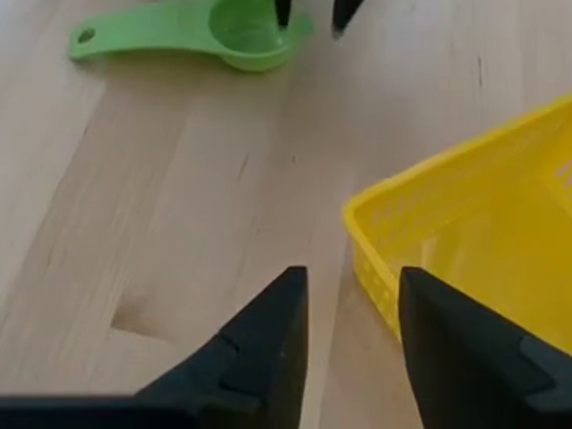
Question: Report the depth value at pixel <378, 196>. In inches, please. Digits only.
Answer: 7.5

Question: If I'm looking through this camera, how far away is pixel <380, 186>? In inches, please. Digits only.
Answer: 7.5

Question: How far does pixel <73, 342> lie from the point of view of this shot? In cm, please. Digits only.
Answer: 20.8

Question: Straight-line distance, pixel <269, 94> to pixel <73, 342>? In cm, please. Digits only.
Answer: 15.4

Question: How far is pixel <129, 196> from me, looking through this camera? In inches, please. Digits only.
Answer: 9.5

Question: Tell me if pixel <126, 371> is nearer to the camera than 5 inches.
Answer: no

